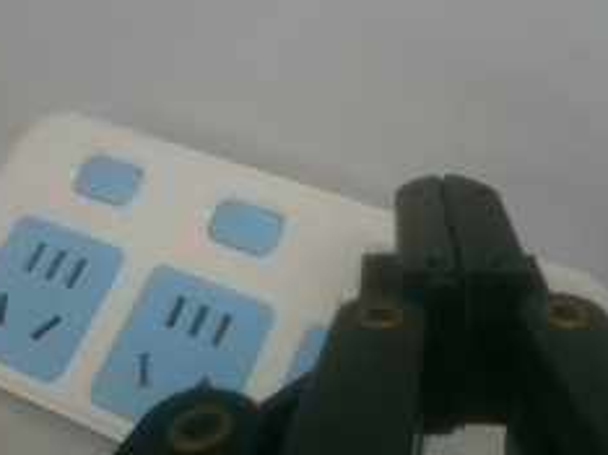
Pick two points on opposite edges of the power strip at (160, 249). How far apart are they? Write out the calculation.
Actual span ≈ 7.0 cm
Opposite edges: (103, 430), (192, 150)
Span in pixels = sqrt((192 - 103)^2 + (430 - 150)^2) = 294 px
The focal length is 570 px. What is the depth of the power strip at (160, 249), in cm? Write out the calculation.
Depth = focal length * actual span / span in pixels = 570 * 7.0 / 294 = 13.6 cm
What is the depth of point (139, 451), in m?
0.05
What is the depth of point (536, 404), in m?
0.07
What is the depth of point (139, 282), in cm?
13.8
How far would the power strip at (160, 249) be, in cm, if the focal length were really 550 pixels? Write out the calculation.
Depth = focal length * actual span / span in pixels = 550 * 7.0 / 294 = 13.1 cm
